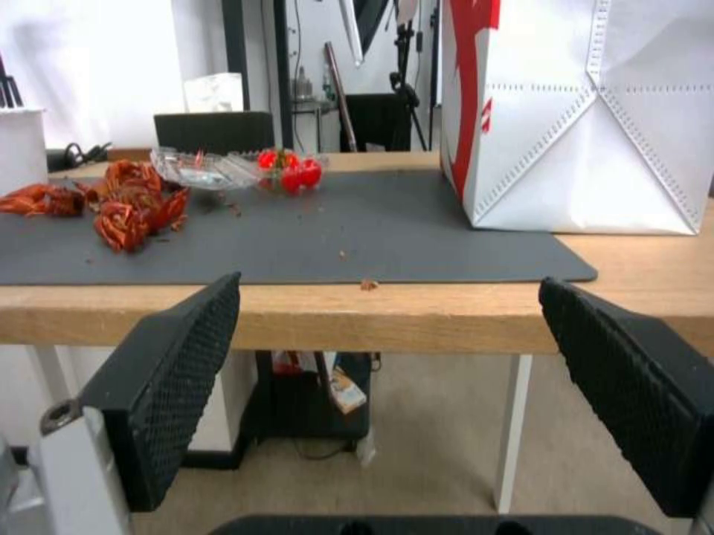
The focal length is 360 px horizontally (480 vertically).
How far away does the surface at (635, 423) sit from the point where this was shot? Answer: 8 cm
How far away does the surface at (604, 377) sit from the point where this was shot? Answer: 9 cm
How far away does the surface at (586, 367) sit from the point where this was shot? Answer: 10 cm
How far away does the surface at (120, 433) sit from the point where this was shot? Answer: 7 cm
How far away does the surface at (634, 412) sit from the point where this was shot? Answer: 8 cm
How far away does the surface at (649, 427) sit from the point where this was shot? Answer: 8 cm
